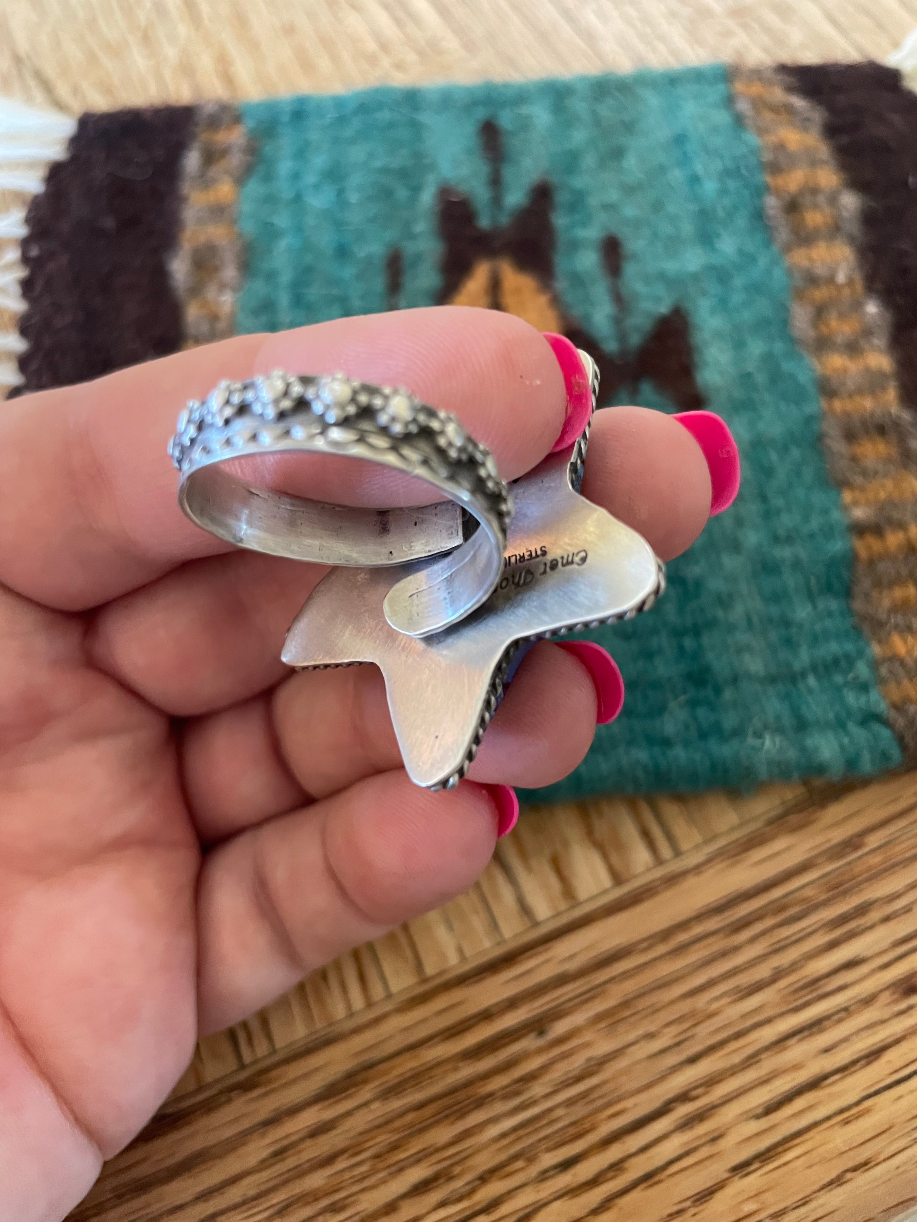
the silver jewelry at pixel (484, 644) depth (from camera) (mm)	119
